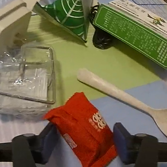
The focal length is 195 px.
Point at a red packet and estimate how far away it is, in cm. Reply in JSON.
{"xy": [83, 133], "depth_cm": 14.1}
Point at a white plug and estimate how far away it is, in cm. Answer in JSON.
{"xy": [5, 27], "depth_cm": 18.4}
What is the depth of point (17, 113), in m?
0.162
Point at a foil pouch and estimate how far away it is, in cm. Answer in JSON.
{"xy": [67, 6], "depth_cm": 24.8}
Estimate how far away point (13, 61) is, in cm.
19.0
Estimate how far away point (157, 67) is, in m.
0.245
